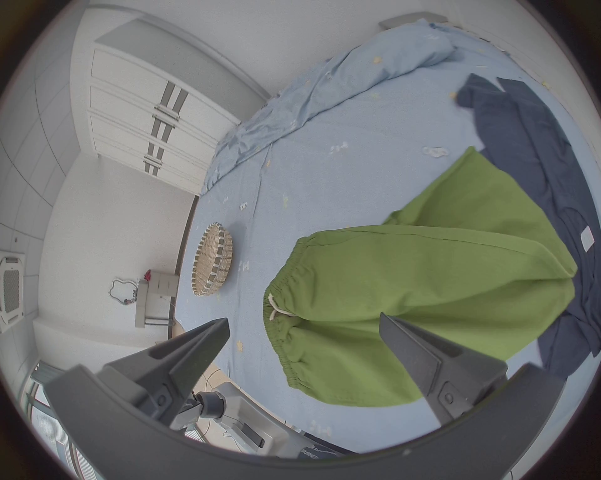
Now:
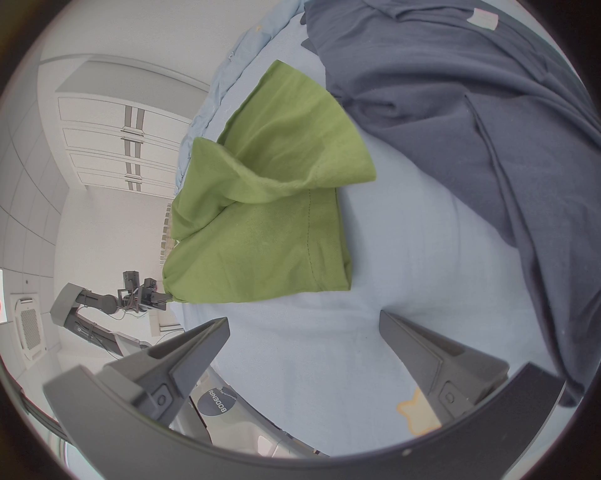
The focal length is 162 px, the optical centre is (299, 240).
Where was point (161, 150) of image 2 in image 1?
[194, 142]
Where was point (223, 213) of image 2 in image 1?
hidden
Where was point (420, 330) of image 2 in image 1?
on the gripper
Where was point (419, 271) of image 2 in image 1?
out of view
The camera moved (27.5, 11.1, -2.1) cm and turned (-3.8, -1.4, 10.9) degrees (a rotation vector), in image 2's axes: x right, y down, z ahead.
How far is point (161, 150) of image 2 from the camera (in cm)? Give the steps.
Match in image 1: (194, 142)
Lens distortion: too large to triangulate
Depth ≈ 119.3 cm
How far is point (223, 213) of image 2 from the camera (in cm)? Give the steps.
Match in image 1: hidden, so can't triangulate
Depth ≈ 18.4 cm
